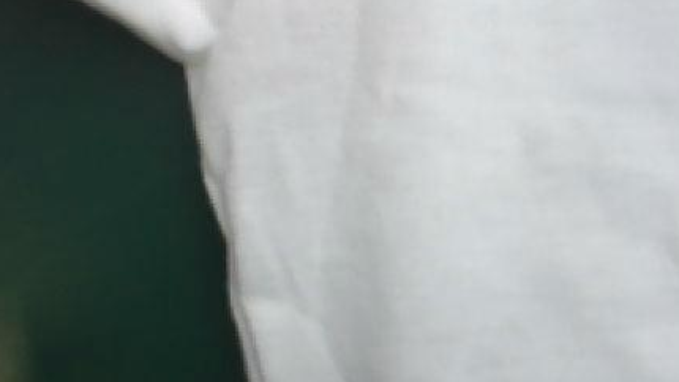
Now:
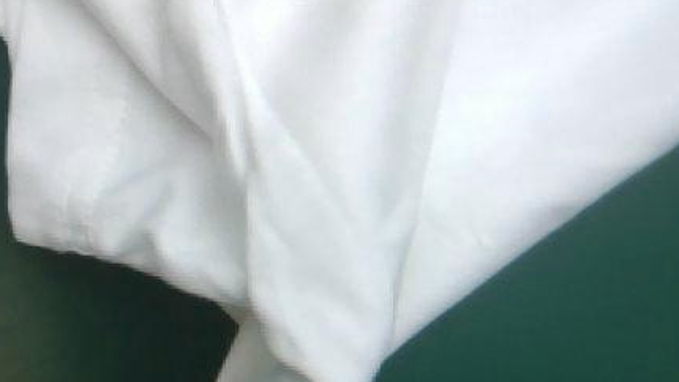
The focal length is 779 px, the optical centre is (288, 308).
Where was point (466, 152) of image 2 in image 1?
out of view
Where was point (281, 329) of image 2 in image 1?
out of view
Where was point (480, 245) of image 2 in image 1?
out of view
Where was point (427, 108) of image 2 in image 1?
out of view
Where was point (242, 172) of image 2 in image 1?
out of view
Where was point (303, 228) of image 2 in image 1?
out of view
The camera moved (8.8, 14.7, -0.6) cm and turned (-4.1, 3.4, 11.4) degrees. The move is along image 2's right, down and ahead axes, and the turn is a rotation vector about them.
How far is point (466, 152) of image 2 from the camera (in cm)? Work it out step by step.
Same point in image 1: out of view, so can't triangulate
Depth ≈ 17.0 cm
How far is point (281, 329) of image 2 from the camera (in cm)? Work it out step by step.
Same point in image 1: out of view, so can't triangulate
Depth ≈ 13.4 cm
